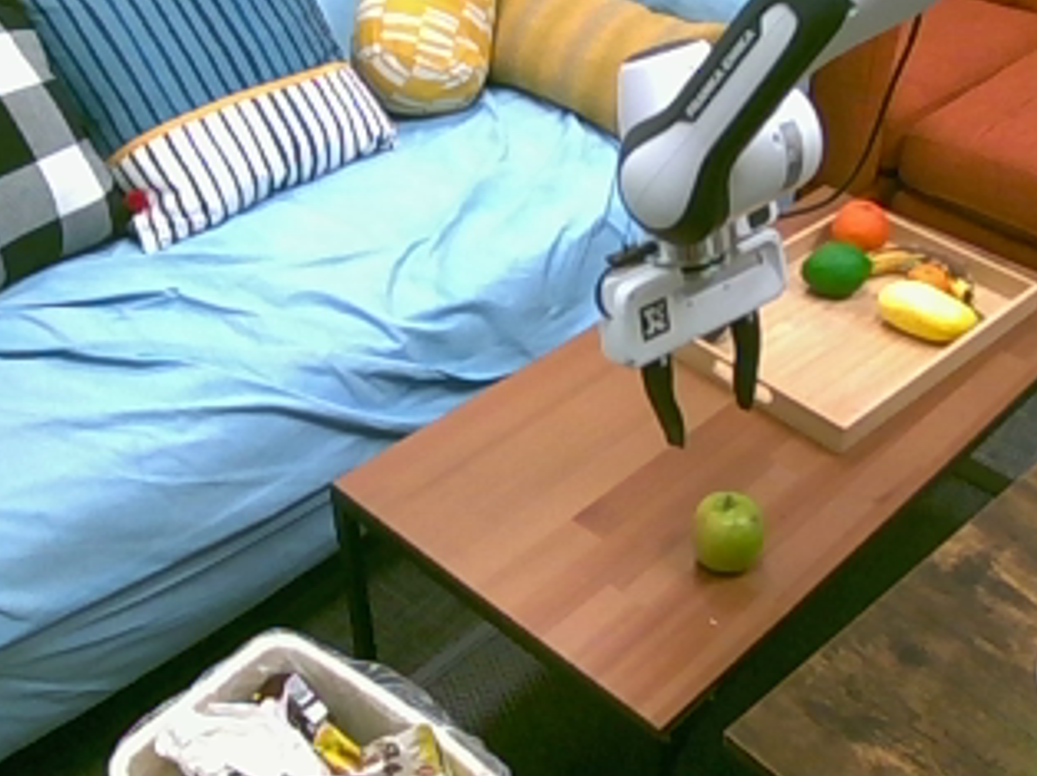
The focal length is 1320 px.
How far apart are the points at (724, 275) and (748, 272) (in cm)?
2.7
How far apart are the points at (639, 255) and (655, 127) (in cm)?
17.5
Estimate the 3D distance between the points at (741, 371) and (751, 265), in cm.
10.3
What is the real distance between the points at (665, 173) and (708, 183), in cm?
3.3
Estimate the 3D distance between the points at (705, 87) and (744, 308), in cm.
31.3
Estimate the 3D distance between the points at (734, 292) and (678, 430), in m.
0.134
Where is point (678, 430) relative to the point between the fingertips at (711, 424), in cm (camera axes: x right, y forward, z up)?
-3.3, -4.1, -0.3
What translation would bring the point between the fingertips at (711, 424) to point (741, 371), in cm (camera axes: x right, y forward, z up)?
2.8, 0.5, 4.9
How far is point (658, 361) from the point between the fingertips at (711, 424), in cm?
10.8
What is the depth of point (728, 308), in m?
1.178
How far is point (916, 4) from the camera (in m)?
0.875
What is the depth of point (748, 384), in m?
1.225
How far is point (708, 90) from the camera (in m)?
0.922
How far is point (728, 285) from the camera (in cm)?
117.3
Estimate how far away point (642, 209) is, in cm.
98.5
